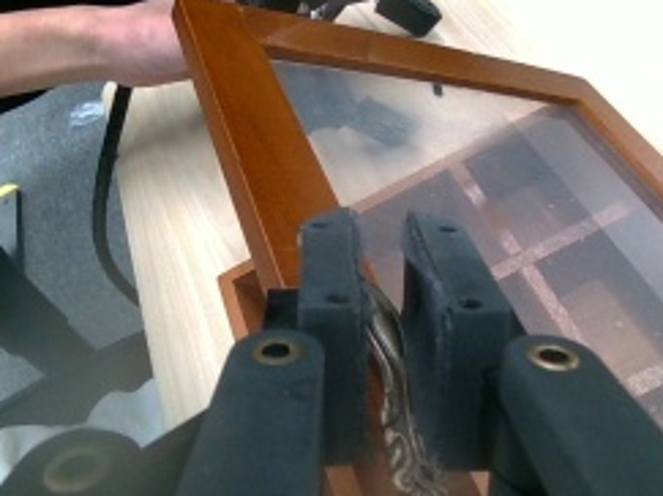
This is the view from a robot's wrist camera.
Along the viewing axis, point 47,363 lies beyond the small ornate metal clasp at 399,445 by 48 cm.
Of point 12,115 and point 440,328, the more remote from the camera is point 12,115.
Along the viewing axis, point 36,200 lies beyond point 448,268 by 142 cm.
In this image, the depth of point 225,246 is roughly 37 cm.
